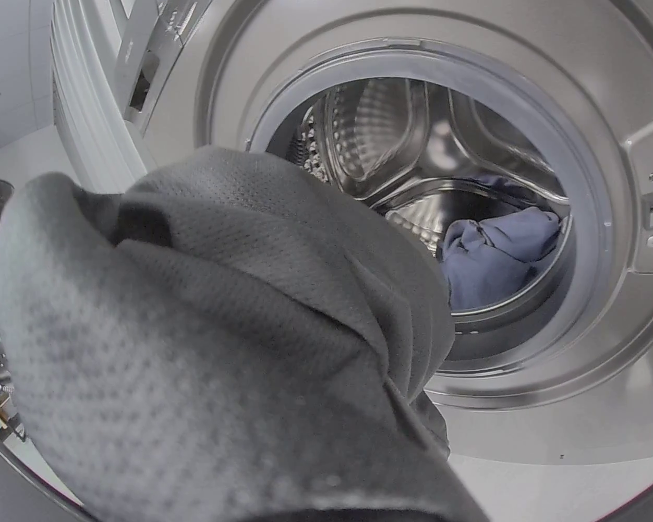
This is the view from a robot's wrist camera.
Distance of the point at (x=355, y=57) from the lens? 13.2 cm
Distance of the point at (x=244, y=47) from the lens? 16.8 cm
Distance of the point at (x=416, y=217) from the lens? 53.7 cm
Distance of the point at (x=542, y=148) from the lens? 11.0 cm
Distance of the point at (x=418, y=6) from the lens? 10.0 cm
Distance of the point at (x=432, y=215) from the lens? 51.3 cm
